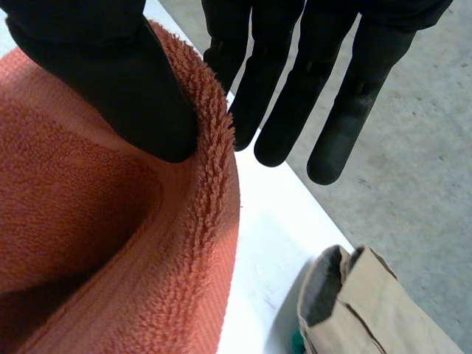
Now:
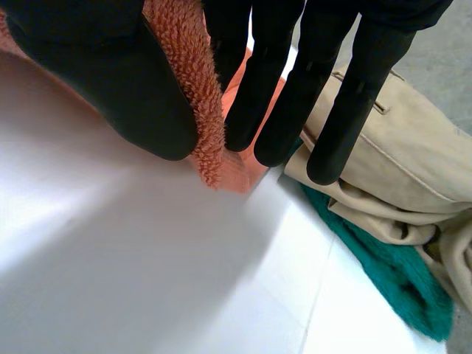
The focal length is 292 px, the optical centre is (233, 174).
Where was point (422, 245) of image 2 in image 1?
out of view
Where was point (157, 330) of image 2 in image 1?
out of view
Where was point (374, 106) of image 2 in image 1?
[380, 351]
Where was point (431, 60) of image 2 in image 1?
[414, 216]
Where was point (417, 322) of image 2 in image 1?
out of view
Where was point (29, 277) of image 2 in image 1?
out of view
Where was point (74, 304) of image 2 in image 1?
out of view
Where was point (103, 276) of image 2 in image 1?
out of view
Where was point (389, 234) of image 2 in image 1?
out of view
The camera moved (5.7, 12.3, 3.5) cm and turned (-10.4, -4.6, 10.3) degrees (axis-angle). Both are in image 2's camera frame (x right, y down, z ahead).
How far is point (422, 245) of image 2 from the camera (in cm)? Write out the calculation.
Match in image 1: out of view, so can't triangulate
Depth ≈ 23.0 cm
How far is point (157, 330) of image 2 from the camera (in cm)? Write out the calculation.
Match in image 1: out of view, so can't triangulate
Depth ≈ 12.8 cm
